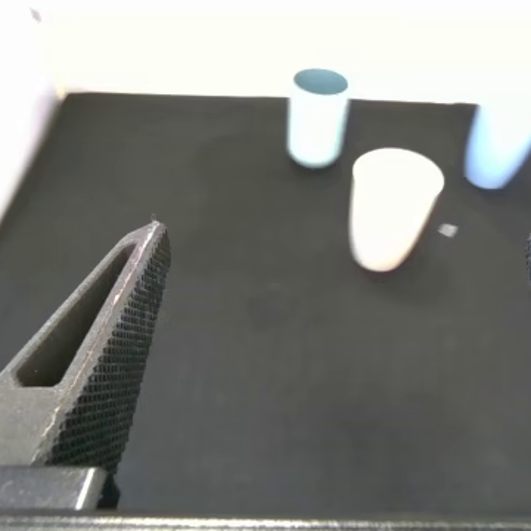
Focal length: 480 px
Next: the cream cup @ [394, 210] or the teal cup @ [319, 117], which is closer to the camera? the cream cup
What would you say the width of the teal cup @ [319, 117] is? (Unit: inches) 2.7 inches
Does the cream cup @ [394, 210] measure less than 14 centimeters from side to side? yes
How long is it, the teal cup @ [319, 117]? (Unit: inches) 4.6 inches
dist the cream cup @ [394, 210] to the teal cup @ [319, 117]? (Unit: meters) 0.184 meters
